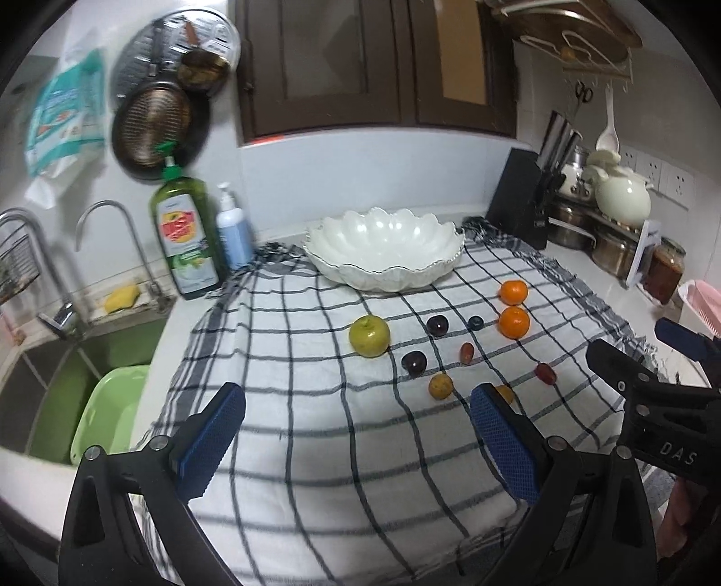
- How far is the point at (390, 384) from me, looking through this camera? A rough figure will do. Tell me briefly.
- 11 in, roughly.
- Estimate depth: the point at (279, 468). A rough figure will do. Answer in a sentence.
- It's roughly 8 in from the lens.
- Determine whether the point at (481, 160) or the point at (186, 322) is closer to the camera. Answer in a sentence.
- The point at (186, 322) is nearer.
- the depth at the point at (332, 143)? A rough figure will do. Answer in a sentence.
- I'd estimate 19 in.
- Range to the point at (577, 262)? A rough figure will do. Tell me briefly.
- 20 in.
